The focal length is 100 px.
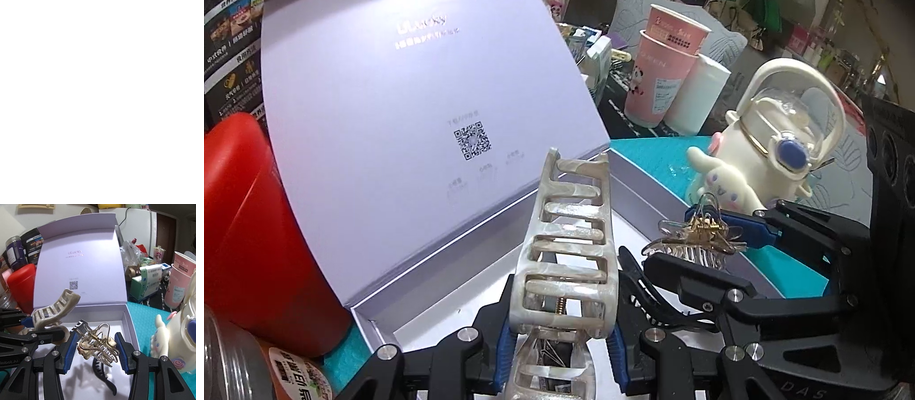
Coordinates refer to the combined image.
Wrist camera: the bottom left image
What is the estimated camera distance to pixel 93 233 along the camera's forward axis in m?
0.22

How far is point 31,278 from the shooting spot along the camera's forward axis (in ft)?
0.66

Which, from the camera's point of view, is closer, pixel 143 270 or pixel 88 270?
pixel 88 270

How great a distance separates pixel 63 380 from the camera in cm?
12.9

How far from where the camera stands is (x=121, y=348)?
8.2cm

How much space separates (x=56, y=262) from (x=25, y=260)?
12.6 centimetres

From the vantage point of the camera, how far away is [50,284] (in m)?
0.21

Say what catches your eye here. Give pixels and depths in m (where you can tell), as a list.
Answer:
- black hair clip [104, 378]: 0.128 m
- cream cartoon water bottle [192, 336]
- box lid [79, 264]: 0.208 m
- box floor [82, 382]: 0.128 m
- teal mat [144, 321]: 0.220 m

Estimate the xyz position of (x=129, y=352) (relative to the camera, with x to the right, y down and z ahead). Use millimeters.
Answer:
(28, 45, 75)

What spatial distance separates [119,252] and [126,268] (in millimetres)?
140

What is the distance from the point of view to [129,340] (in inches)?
6.54

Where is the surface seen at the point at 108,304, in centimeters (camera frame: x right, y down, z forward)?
(2.2, 0.5, 19.7)

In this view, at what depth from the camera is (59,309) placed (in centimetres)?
12.5

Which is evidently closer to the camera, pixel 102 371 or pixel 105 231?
pixel 102 371

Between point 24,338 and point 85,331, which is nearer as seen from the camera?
point 24,338

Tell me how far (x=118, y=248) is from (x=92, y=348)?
0.738 ft

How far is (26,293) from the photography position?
20.2 cm

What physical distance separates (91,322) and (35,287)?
0.557ft
